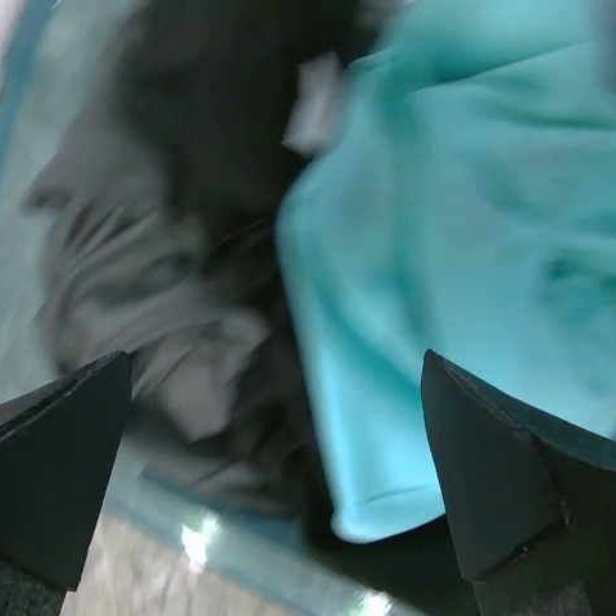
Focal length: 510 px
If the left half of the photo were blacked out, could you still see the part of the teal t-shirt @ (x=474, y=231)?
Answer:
yes
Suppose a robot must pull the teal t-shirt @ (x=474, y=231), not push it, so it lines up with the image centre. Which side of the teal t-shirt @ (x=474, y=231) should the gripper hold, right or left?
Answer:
left
